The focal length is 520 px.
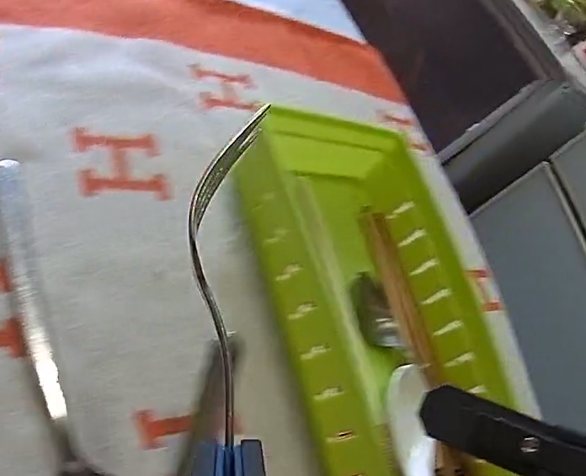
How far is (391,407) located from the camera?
24.9cm

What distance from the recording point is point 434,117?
862 mm

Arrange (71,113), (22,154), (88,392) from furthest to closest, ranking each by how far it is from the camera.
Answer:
(71,113)
(22,154)
(88,392)

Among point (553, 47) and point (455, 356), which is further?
point (553, 47)

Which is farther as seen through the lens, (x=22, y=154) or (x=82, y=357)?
(x=22, y=154)

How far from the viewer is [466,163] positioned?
81.7cm

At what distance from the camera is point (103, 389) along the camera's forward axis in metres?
0.192

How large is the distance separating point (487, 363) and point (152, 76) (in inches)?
10.35

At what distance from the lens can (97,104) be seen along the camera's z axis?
0.268m

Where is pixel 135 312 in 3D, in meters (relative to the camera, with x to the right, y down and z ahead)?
(-0.069, 0.032, 0.218)

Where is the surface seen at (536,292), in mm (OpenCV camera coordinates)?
(361, 69, 704)

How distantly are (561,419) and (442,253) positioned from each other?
1.638ft

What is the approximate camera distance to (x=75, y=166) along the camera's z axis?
0.239 metres

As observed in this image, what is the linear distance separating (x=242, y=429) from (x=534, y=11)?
0.884 m

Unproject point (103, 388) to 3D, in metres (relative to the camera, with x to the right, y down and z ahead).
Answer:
(-0.076, 0.060, 0.192)

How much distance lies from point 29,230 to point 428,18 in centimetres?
86.4

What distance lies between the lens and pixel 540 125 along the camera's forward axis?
735 millimetres

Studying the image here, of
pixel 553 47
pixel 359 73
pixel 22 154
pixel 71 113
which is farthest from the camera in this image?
pixel 553 47

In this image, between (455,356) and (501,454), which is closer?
(501,454)

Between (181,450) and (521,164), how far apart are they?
77.0 cm

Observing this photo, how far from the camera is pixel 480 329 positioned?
287 millimetres

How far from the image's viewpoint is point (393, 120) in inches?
17.56

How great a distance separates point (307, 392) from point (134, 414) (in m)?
0.085
